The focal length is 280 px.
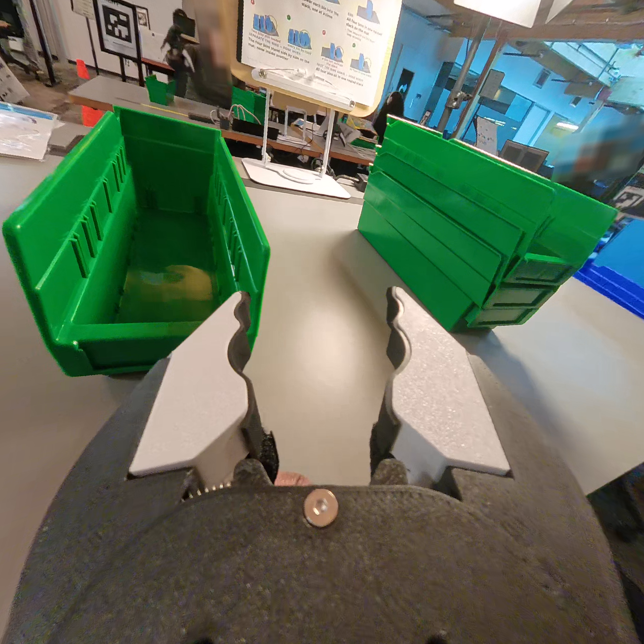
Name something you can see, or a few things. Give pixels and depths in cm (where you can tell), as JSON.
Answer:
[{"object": "single bin", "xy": [132, 240]}, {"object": "sign stand", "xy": [300, 169]}, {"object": "table", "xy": [311, 312], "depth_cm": 28.5}]

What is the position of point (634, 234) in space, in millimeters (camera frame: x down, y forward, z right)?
(-231, 734, 819)

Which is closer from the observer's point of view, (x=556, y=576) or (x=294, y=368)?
(x=556, y=576)

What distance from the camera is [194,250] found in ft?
1.010

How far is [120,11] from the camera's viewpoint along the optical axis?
186.6cm

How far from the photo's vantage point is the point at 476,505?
0.179ft

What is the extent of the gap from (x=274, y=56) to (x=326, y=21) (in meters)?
0.116

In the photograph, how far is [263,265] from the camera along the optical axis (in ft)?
0.496

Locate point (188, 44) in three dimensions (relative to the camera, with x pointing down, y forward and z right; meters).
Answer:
(-2.110, 2.085, -1.017)

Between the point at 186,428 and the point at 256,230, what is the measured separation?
126 millimetres

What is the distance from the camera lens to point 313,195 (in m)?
0.573

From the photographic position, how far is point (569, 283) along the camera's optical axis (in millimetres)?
586

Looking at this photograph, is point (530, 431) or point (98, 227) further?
point (98, 227)

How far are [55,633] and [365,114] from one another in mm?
785

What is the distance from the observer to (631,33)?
13.582 feet

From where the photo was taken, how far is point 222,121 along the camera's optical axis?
1.443m

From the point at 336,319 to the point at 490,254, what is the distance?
0.158 meters

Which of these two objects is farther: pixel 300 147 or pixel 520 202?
pixel 300 147
